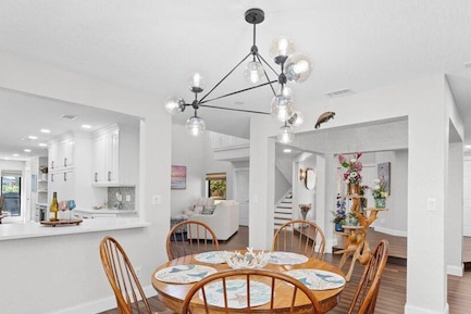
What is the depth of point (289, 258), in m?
2.35
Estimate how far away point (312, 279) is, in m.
1.81
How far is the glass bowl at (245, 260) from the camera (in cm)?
202.9
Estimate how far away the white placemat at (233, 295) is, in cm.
152.1
